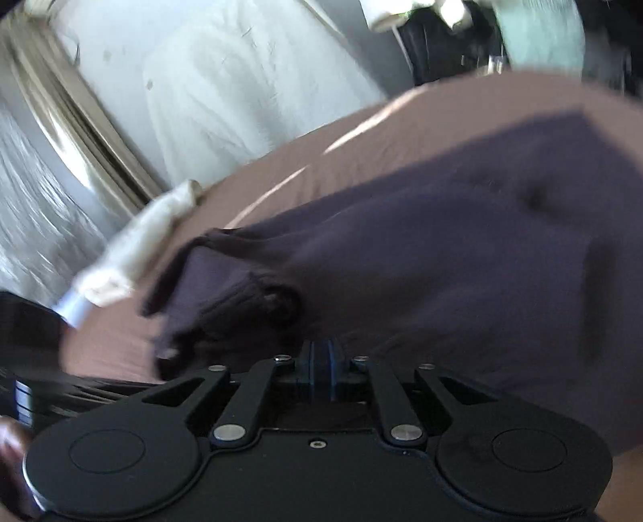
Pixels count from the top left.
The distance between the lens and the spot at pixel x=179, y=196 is 66.7 centimeters.
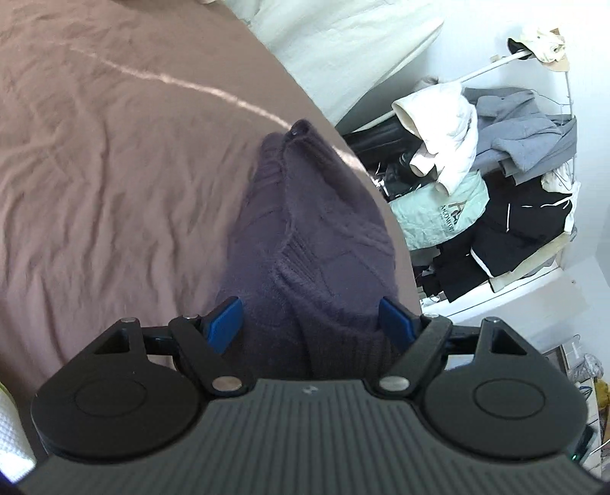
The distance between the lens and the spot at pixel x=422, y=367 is 6.8 centimeters.
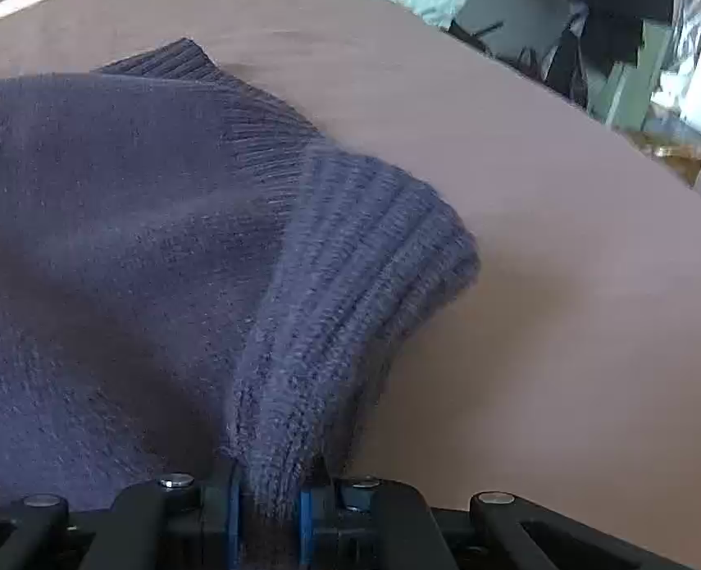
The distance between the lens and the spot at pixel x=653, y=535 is 17.9 centimeters.
